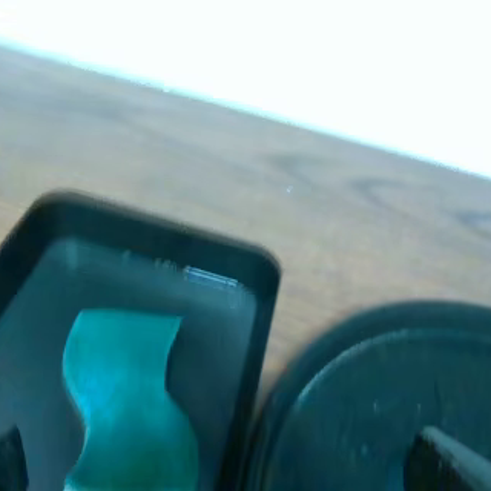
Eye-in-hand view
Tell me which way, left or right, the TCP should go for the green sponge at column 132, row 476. left
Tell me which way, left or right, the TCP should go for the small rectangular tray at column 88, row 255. left
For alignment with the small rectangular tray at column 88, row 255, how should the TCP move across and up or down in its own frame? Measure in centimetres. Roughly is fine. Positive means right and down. -10, 8
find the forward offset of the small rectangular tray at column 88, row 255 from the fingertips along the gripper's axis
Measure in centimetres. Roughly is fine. 29
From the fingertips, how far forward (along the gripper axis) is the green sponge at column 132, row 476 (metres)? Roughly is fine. 0.11
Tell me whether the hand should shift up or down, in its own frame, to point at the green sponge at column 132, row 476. down
